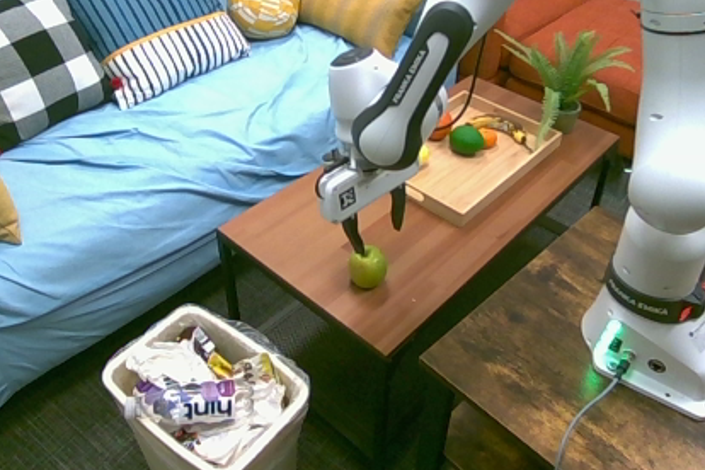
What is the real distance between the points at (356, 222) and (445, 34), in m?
0.400
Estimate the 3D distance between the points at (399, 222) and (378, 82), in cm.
29.8
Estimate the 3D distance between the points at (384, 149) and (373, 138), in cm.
1.9
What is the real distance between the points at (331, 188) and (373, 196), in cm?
9.6
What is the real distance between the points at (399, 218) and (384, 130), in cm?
32.0
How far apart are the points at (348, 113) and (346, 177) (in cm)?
10.8
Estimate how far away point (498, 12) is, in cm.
83.6
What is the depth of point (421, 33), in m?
0.836
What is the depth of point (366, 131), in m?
0.912
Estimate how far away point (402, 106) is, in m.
0.880
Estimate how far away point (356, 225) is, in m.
1.114
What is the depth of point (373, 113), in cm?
90.3
